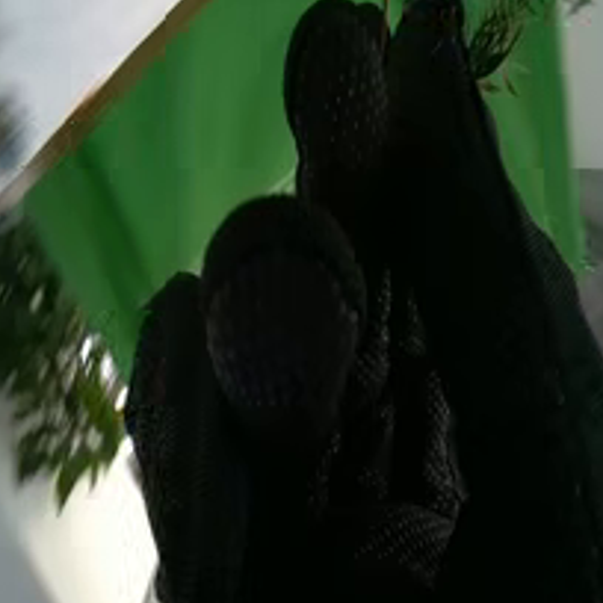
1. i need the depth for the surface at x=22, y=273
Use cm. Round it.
Estimated at 237cm.
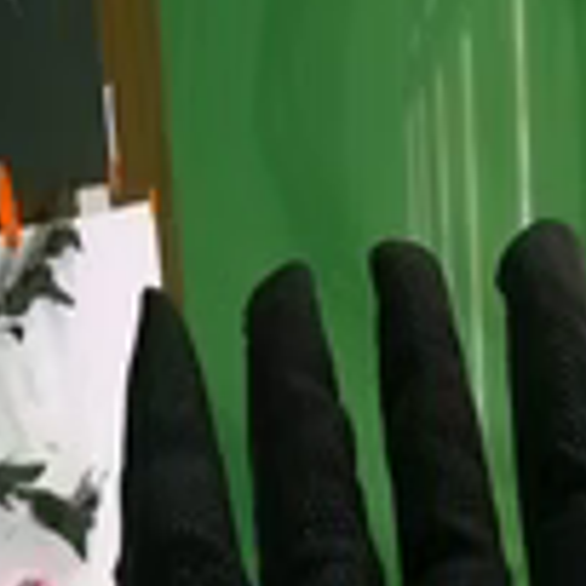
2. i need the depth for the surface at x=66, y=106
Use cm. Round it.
Estimated at 36cm.
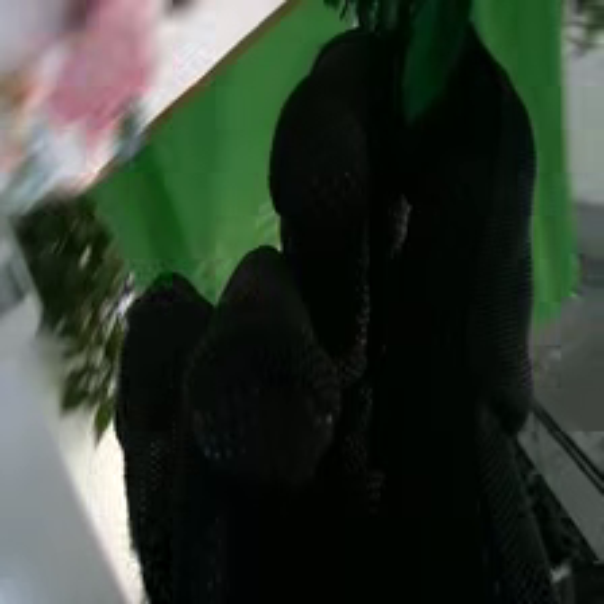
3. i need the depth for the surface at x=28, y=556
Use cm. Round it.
Estimated at 235cm.
